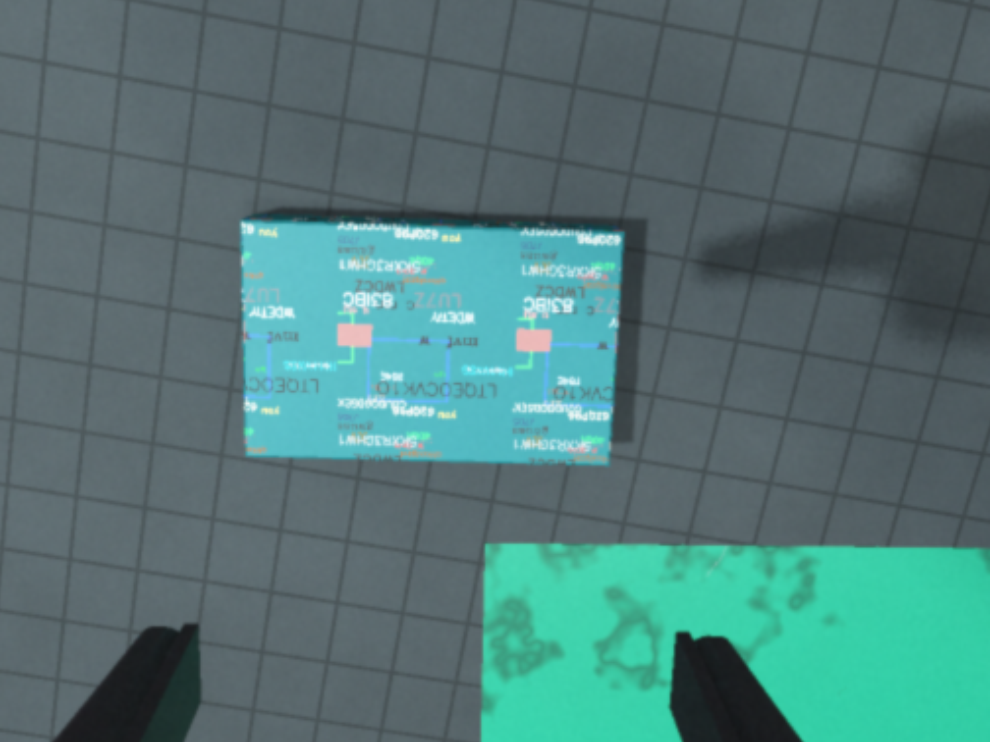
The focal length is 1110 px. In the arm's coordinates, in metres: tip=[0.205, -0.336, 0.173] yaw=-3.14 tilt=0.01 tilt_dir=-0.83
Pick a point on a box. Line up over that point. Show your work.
Box: at (429, 338)
Going straight down, the gripper lands at: (449, 331)
Gap right in the image ~ -0.006 m
Gap up in the image ~ -0.002 m
Image right, in the arm's axes = (cos(yaw), sin(yaw)) = (cos(-3.14), sin(-3.14)) = (-1.000, -0.002)
Image up, in the arm's axes = (-sin(yaw), cos(yaw)) = (0.002, -1.000)
Move = gap right * image right + gap up * image up = -0.006 * (-1.000, -0.002) + (-0.002) * (0.002, -1.000) = (0.006, 0.002) m
New position = tip + move = (0.205, -0.336) + (0.006, 0.002) = (0.211, -0.334) m
Distance to move = sqrt(0.006**2 + 0.002**2) = 0.006 m
Already lined up (within 0.02 m)? 0.006 < 0.02, so yes
